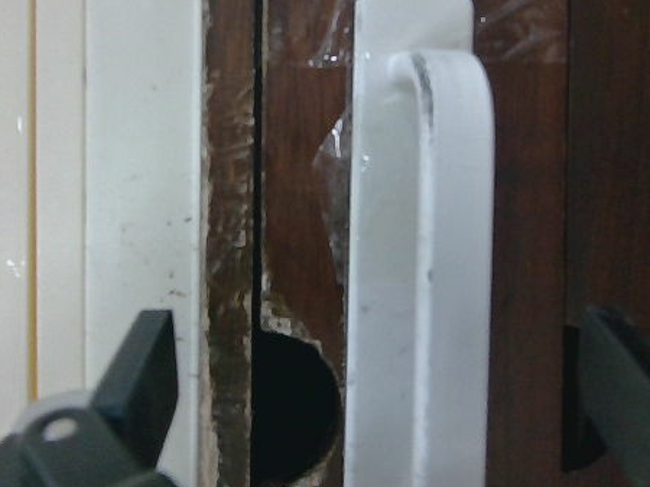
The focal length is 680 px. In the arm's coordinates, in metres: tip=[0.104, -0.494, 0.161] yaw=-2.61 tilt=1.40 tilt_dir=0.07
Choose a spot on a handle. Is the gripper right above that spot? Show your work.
Handle: at (422, 175)
Where the gripper would land: (404, 308)
Offset right in the picture ≈ 0.030 m
Offset up in the picture ≈ 0.027 m
Picture right, in the arm's axes = (cos(yaw), sin(yaw)) = (cos(-2.61), sin(-2.61)) = (-0.862, -0.507)
Picture up, in the arm's axes = (-sin(yaw), cos(yaw)) = (0.507, -0.862)
Move = offset right * picture right + offset up * picture up = 0.030 * (-0.862, -0.507) + 0.027 * (0.507, -0.862) = (-0.012, -0.038) m
Goal = tip + move = (0.104, -0.494) + (-0.012, -0.038) = (0.092, -0.532) m
Distance to move = sqrt((-0.012)^2 + (-0.038)^2) = 0.040 m
Lined up (within 0.02 m)? 0.040 >= 0.02, so no
